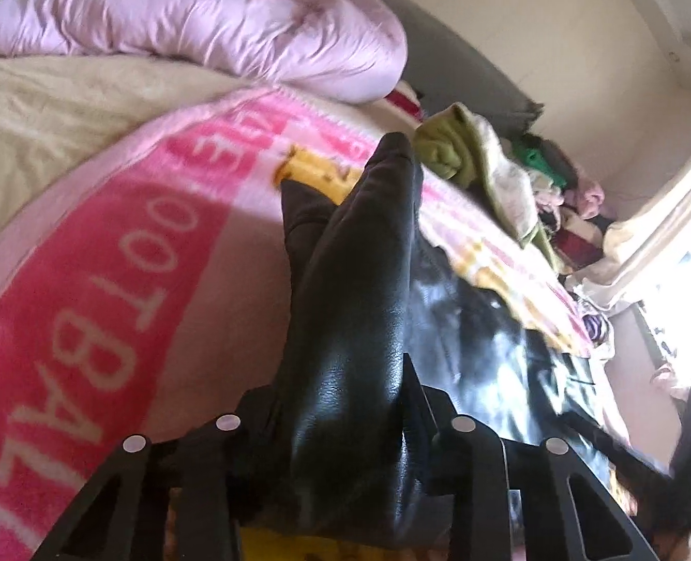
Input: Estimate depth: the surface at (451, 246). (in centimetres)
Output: 46 centimeters
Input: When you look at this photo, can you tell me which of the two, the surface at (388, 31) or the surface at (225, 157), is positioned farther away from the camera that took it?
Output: The surface at (388, 31)
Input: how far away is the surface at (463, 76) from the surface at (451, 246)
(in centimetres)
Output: 168 centimeters
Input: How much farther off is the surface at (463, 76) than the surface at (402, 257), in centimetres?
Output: 141 centimeters
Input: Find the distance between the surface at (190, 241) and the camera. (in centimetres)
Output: 19 centimeters
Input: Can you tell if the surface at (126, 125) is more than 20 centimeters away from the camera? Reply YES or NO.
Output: YES
